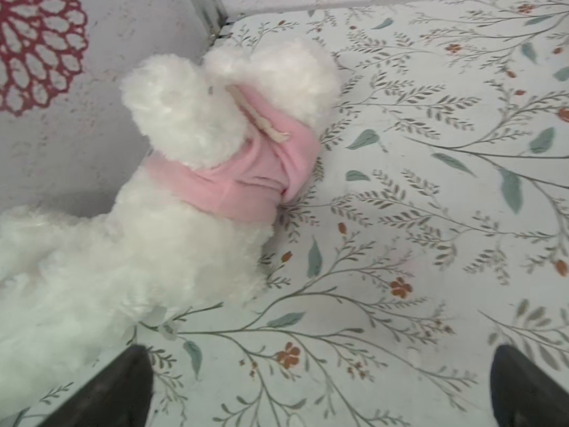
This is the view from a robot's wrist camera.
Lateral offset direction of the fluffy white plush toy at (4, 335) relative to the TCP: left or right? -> left
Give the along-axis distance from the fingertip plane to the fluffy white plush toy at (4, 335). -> 2.4 in
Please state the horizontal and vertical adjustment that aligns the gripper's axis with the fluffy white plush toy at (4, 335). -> 6.4 in to the left, 2.6 in down
